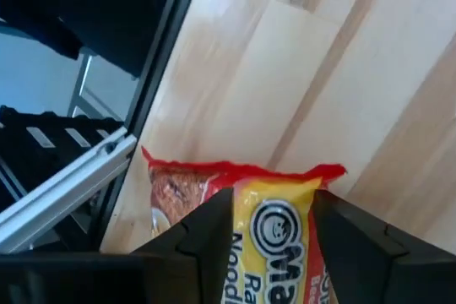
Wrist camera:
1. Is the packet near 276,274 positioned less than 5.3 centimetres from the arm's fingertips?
Yes
